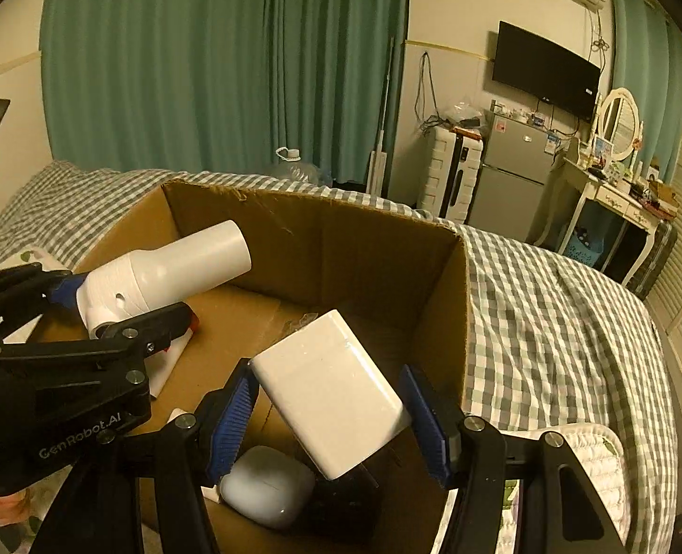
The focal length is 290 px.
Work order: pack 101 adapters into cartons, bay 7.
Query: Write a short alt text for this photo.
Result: A gripper holding a white block above a cardboard box in a bedroom.
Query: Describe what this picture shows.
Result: Black gripper jaws with blue pads hold a white block over an open cardboard box on a checked bed, with curtains, a TV, a fridge and a dressing table in the background.
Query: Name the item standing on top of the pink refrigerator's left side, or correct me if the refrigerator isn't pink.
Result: The refrigerator is grey, not pink.
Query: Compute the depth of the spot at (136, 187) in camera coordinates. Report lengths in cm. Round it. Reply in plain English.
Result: The estimated depth of the spot at (136, 187) from the camera is 39 centimetres.
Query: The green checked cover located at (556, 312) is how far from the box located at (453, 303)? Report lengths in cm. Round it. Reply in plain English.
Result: The distance separating the box located at (453, 303) and the green checked cover located at (556, 312) is roughly 21 centimetres.
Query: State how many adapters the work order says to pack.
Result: 101 adapters
